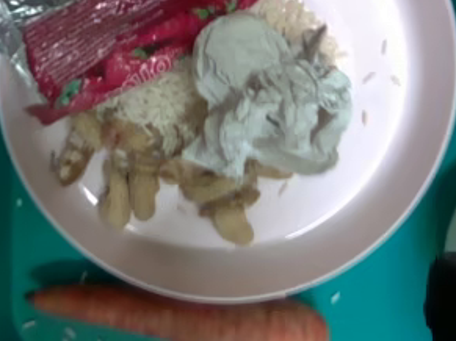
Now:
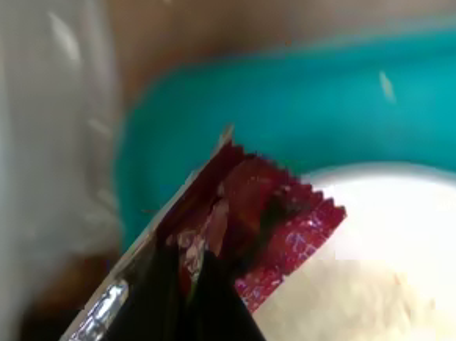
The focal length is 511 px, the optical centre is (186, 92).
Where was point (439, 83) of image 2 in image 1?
out of view
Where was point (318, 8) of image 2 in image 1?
out of view
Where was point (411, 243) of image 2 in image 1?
out of view
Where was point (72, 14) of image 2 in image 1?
out of view
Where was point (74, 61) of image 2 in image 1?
out of view
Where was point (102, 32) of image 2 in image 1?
out of view
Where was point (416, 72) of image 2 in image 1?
out of view
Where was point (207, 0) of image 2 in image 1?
out of view
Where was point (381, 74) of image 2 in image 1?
out of view
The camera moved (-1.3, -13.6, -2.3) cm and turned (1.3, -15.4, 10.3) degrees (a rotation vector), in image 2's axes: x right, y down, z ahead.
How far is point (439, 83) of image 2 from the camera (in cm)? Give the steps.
In image 1: out of view, so can't triangulate
Depth by eye ≈ 22.1 cm
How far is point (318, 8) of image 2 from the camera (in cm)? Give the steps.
In image 1: out of view, so can't triangulate
Depth by eye ≈ 23.3 cm
